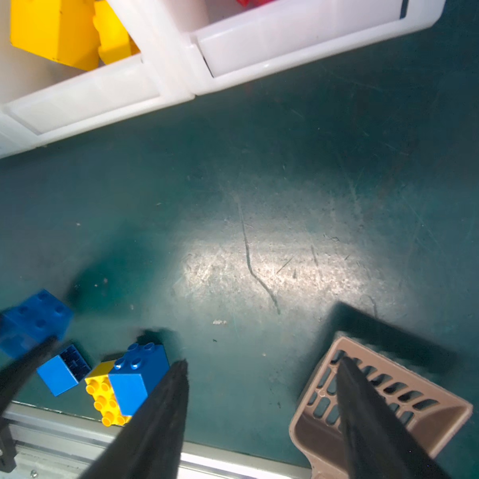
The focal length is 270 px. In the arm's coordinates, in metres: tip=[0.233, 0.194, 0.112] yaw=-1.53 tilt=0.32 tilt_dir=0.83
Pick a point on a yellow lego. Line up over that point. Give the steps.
Yellow lego: pixel (53, 30)
Spot straight below the gripper: (285, 264)
Error right in the picture ≈ -0.129 m
Error up in the picture ≈ 0.133 m
Picture right, in the arm's axes = (cos(yaw), sin(yaw)) = (cos(-1.53), sin(-1.53)) = (0.041, -0.999)
Picture up, in the arm's axes = (-sin(yaw), cos(yaw)) = (0.999, 0.041)
Move = error right × picture right + error up × picture up = -0.129 × (0.041, -0.999) + 0.133 × (0.999, 0.041) = (0.128, 0.134) m
Target = tip + move = (0.233, 0.194) + (0.128, 0.134) = (0.361, 0.328) m
Distance to move = √(0.128² + 0.134²) = 0.185 m
Lined up already (within 0.02 m)? 0.185 ≥ 0.02, so no
